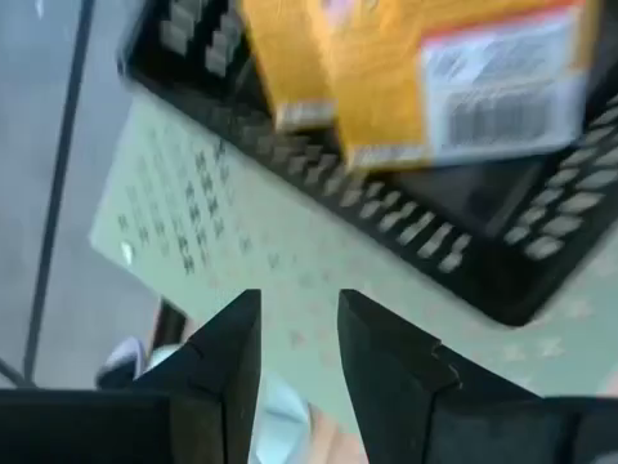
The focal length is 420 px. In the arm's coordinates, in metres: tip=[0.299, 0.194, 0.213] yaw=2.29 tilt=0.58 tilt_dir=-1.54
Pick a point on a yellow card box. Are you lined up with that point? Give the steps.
Yellow card box: at (457, 72)
Where the gripper would land: (361, 283)
Offset right in the picture ~ 0.038 m
Offset up in the picture ~ 0.072 m
Picture right, in the arm's axes = (cos(yaw), sin(yaw)) = (cos(2.29), sin(2.29)) = (-0.659, 0.752)
Picture up, in the arm's axes = (-sin(yaw), cos(yaw)) = (-0.752, -0.659)
Move = offset right * picture right + offset up * picture up = 0.038 * (-0.659, 0.752) + 0.072 * (-0.752, -0.659) = (-0.079, -0.019) m
Goal = tip + move = (0.299, 0.194) + (-0.079, -0.019) = (0.220, 0.175) m
Length of the move = sqrt((-0.079)**2 + (-0.019)**2) = 0.081 m
Lined up (within 0.02 m)? 0.081 >= 0.02, so no
